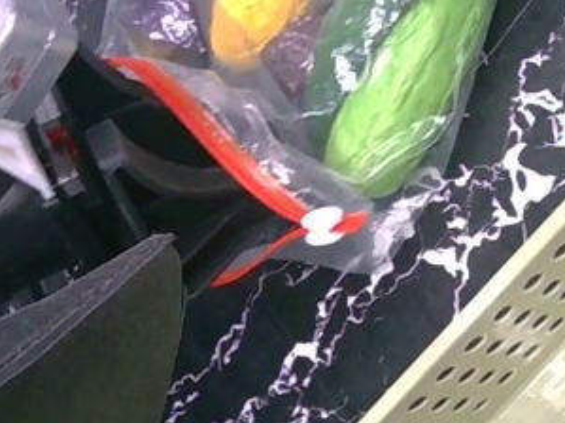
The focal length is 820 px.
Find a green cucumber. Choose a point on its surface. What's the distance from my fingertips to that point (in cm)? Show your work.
Where the fingertips would meet: at (382, 249), depth ≈ 14.9 cm
Green cucumber: at (393, 118), depth ≈ 35.2 cm
Ahead = object depth - fingertip depth = 35.2 - 14.9 = 20.3 cm
Right of the fingertips ≈ 0.2 cm
Down from the fingertips ≈ -3.0 cm
Distance = √(ahead² + right² + down²) = √(20.3² + 0.2² + (-3.0)²) = 20.5 cm
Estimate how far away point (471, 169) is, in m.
0.37
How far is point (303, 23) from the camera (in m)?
0.42
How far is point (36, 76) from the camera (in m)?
0.26
